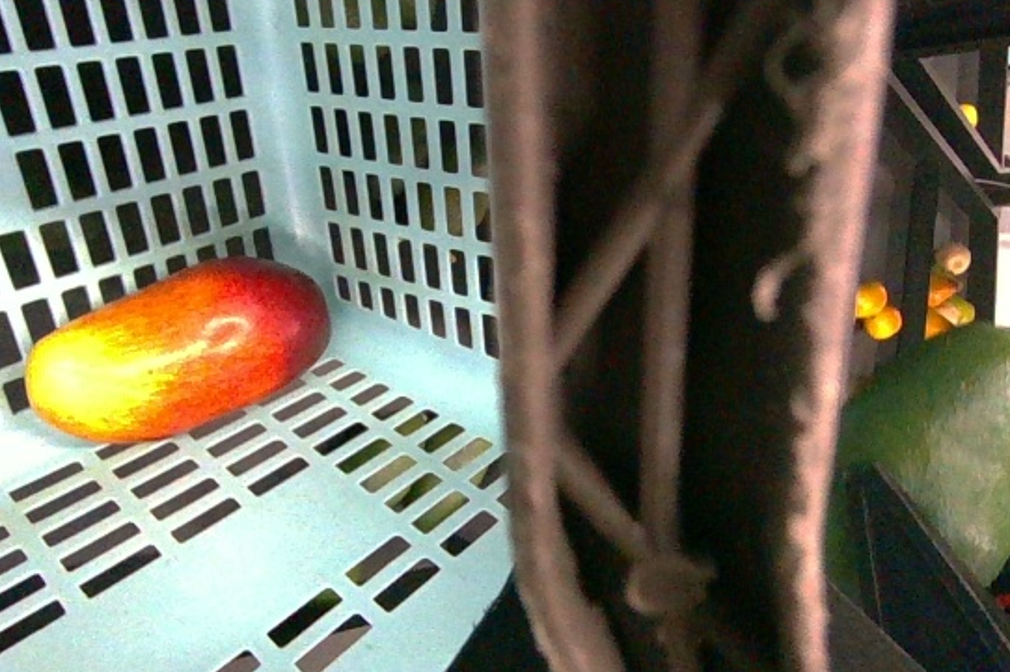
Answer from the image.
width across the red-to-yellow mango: 5.7 centimetres
